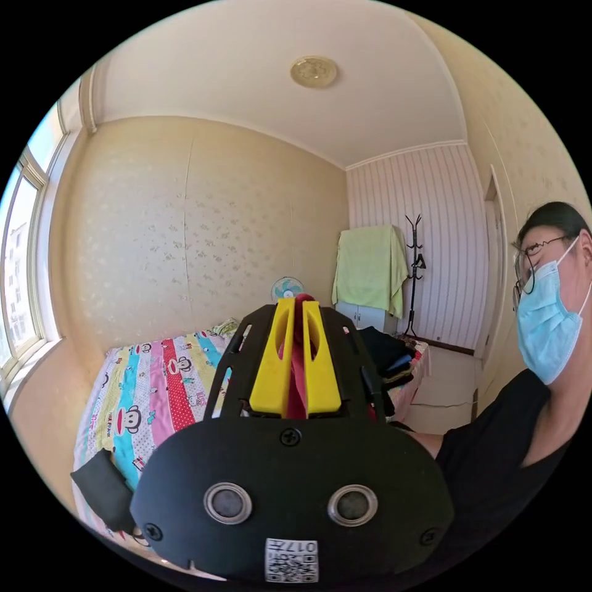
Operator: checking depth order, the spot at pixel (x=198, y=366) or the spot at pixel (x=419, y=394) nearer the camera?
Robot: spot at pixel (x=198, y=366)
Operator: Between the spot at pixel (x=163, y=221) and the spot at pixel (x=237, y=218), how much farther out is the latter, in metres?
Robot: 0.50
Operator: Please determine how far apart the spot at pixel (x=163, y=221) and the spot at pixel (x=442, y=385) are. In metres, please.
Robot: 3.51
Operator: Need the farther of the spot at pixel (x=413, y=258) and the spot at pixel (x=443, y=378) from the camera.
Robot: spot at pixel (x=413, y=258)
